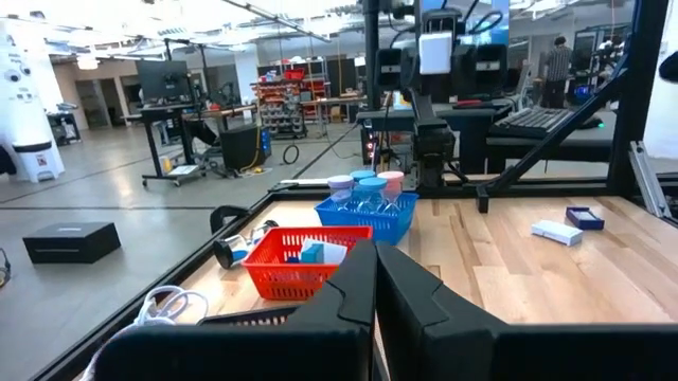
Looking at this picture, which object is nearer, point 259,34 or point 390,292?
point 390,292

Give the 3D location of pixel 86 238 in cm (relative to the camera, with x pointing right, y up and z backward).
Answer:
(-161.9, -28.5, -214.7)

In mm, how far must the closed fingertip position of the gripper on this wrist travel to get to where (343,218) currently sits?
449

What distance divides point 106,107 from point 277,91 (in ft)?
7.808

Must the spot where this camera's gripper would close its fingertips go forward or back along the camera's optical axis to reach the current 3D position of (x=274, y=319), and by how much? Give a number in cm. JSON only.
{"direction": "forward", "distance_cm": 22.1}

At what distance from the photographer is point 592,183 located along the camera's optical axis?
67.8 cm

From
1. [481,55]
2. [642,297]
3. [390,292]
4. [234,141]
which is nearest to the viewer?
[390,292]

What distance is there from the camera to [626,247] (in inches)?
18.60

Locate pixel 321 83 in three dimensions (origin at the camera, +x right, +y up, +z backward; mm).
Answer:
(-272, 1466, -4538)

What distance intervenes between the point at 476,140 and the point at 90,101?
531.1 cm

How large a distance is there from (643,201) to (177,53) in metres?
5.091

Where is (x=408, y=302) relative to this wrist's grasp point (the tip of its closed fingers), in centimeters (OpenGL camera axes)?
(0.3, -0.2, 4.2)

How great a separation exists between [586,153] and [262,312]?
79.6 cm

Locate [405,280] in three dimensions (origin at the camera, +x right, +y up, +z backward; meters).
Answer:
(0.014, -0.019, -0.076)

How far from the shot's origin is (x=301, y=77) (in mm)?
4470

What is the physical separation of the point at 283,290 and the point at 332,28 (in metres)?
4.699

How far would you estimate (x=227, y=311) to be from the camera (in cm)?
41.0

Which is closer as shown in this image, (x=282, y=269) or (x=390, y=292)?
(x=390, y=292)

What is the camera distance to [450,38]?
42.8cm

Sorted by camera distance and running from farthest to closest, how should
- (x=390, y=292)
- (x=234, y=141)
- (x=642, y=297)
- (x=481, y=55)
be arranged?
(x=234, y=141) → (x=481, y=55) → (x=642, y=297) → (x=390, y=292)

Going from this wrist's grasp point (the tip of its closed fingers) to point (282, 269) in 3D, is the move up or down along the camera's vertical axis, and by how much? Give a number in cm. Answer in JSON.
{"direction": "down", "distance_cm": 7.2}

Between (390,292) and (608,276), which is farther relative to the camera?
(608,276)

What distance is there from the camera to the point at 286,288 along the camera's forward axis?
423 millimetres

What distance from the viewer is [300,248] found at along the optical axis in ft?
1.659

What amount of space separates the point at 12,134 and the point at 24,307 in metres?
2.709

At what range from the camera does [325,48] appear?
462.3 cm

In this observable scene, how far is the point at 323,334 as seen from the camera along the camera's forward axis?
0.114ft
